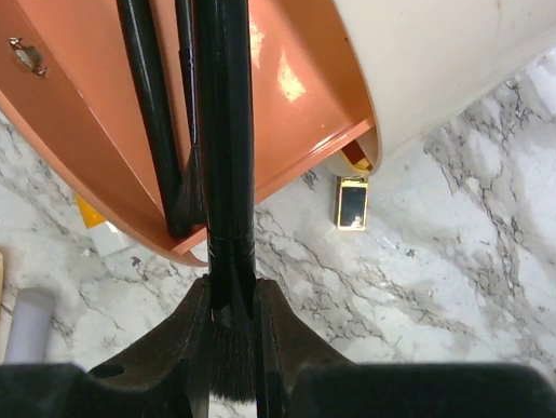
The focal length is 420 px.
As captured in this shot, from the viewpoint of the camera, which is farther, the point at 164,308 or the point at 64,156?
the point at 164,308

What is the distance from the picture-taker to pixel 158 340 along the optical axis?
8.7 centimetres

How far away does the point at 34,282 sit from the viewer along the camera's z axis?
37.6cm

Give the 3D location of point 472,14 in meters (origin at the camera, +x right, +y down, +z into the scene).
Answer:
(0.060, -0.060, 0.136)

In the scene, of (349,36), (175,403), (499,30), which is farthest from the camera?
(499,30)

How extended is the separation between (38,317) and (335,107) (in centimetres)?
32.0

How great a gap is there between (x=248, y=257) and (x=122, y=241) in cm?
25.8

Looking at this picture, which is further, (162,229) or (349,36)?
(162,229)

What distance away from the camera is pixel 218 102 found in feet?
0.33

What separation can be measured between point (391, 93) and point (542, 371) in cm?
37.6

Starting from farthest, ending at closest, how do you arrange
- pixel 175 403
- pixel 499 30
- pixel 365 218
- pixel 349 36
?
pixel 365 218 > pixel 499 30 > pixel 349 36 > pixel 175 403

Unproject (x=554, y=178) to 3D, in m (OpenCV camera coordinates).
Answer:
(0.237, -0.026, 0.373)

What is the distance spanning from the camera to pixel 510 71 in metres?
0.18

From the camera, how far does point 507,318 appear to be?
38.6 cm

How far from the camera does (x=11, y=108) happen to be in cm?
12.0

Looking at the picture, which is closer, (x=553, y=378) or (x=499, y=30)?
(x=499, y=30)

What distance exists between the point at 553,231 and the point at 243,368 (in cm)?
35.4

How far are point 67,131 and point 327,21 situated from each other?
114 mm

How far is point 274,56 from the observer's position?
18.5 cm

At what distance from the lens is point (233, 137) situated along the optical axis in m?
0.10

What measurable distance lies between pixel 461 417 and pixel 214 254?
10.0 centimetres

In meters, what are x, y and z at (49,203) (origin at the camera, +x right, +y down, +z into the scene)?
(-0.205, -0.005, 0.368)

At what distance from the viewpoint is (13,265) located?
0.37 metres
